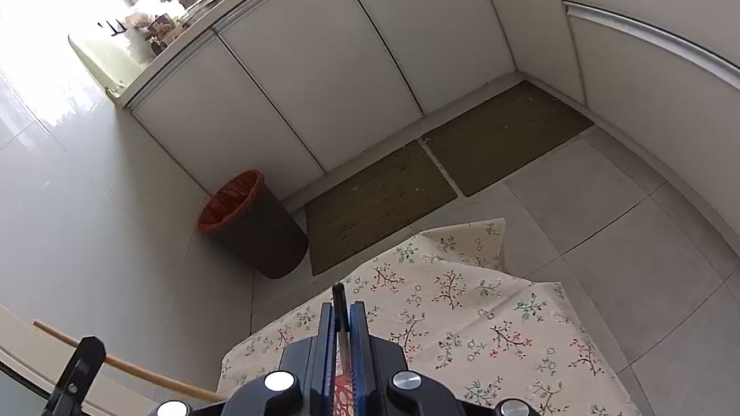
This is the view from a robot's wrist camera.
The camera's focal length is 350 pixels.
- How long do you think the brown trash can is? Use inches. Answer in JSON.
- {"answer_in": 14.7}
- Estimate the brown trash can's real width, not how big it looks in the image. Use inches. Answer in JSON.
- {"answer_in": 8.8}
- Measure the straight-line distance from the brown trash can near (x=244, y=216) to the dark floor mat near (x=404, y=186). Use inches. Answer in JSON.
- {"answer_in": 20.2}
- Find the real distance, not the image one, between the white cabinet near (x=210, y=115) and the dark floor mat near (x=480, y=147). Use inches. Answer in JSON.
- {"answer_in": 34.7}
